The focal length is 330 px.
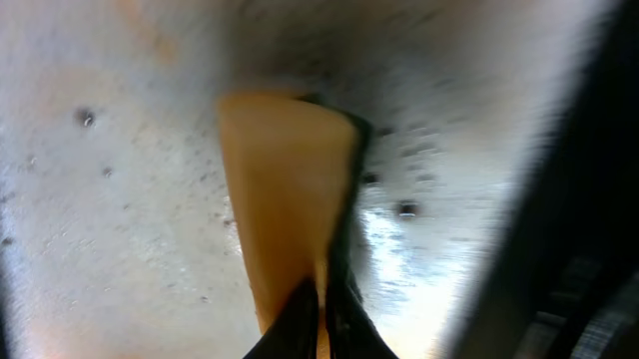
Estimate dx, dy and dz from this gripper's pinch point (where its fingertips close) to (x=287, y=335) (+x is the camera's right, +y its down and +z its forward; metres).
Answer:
(-0.006, -0.004, -0.034)

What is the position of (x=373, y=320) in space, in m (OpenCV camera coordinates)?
(0.021, 0.056, 0.130)

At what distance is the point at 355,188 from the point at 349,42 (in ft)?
0.140

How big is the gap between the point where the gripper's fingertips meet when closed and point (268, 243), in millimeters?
21

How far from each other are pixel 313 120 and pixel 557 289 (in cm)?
11.0

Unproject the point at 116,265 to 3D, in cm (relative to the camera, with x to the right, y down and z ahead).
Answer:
(-7.8, 3.3, 12.2)

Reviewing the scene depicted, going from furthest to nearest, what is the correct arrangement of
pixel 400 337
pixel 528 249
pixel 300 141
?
pixel 400 337
pixel 528 249
pixel 300 141

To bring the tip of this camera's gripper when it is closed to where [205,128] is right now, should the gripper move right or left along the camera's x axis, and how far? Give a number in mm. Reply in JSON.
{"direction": "left", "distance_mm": 35}

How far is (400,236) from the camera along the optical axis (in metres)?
0.114

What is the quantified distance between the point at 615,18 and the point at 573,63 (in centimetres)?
1.4

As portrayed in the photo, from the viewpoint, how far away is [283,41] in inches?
3.55

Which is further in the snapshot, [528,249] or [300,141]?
[528,249]

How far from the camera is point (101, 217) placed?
11.4 cm

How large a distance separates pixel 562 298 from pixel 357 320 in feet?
0.324

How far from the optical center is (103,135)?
0.103 metres

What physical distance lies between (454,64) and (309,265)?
7.3cm

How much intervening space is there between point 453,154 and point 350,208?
0.125ft

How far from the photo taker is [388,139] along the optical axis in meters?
0.101

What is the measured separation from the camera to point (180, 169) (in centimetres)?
10.5

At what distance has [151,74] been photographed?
94 millimetres

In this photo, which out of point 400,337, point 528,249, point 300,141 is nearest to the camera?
point 300,141

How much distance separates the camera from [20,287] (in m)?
0.124

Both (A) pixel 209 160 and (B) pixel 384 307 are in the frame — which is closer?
(A) pixel 209 160

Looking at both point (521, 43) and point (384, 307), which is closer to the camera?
point (521, 43)

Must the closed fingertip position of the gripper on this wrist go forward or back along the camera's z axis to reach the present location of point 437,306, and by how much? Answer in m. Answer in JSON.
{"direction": "forward", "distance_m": 0.033}

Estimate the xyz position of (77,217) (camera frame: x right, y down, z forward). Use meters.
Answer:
(-0.087, 0.013, 0.114)

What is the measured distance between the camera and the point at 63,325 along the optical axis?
13.3 cm
